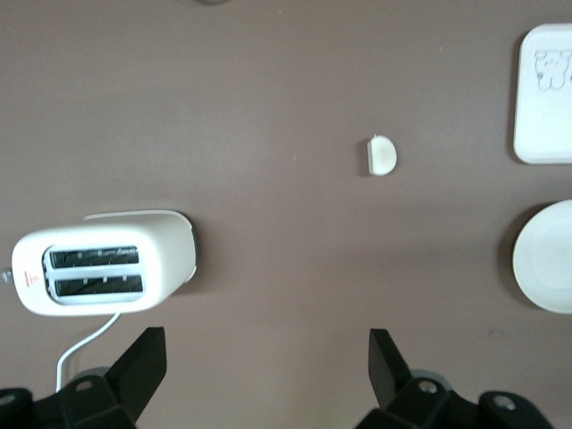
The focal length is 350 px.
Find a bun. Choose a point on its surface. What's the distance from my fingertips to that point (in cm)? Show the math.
Where the fingertips would meet: pixel (267, 349), depth ≈ 16.4 cm
Bun: pixel (383, 156), depth ≈ 58.6 cm
Forward = object depth - fingertip depth = 58.6 - 16.4 = 42.2 cm
Right of the fingertips ≈ 17.1 cm
Down from the fingertips ≈ -16.6 cm
Distance = √(forward² + right² + down²) = √(42.2² + 17.1² + (-16.6)²) = 48.5 cm
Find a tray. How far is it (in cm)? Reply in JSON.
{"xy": [545, 125], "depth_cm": 58.4}
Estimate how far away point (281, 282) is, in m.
0.64
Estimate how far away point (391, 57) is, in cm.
58.5
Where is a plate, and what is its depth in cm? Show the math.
Location: (547, 257)
Edge pixels: (542, 210), (542, 307)
Size in the image = 307 - 210 = 97 px
Physical size ≈ 17.3 cm
Distance = focal length × physical size / size in the image = 350 × 17.3 / 97 = 62.4 cm
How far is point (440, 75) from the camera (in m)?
0.58
